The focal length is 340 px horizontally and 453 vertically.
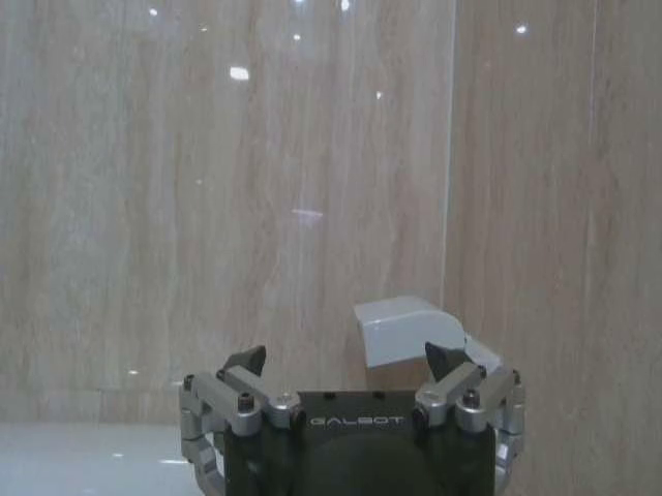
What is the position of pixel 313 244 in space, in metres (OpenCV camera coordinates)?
(-0.024, -0.010, 0.410)

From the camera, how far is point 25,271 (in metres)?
0.41

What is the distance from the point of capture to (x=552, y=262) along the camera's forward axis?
0.932 ft

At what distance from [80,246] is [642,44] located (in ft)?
1.84

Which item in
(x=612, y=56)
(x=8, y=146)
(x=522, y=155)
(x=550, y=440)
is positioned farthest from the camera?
(x=8, y=146)

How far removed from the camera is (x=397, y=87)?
1.446 feet

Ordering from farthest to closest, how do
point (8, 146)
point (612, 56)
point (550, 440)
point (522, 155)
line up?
point (8, 146)
point (522, 155)
point (550, 440)
point (612, 56)

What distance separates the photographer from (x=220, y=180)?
1.351 feet

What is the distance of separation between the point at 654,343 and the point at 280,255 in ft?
1.09

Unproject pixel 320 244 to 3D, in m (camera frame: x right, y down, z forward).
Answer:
(-0.016, -0.010, 0.411)

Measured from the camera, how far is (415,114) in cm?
43.8

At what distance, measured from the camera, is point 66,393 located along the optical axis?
409mm

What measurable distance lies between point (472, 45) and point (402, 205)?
0.616ft

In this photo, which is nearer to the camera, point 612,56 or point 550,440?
point 612,56

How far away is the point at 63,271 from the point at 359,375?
0.38 m

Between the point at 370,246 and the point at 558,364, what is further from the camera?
the point at 370,246

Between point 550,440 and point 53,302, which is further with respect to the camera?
point 53,302

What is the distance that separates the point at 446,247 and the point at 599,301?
0.631 ft

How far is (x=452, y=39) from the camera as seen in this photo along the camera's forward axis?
0.45 m

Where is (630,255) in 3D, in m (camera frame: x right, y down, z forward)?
(0.197, 0.000, 0.217)

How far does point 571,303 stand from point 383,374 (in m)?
0.21

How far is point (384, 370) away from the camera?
0.40 m

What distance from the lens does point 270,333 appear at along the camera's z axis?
1.296ft
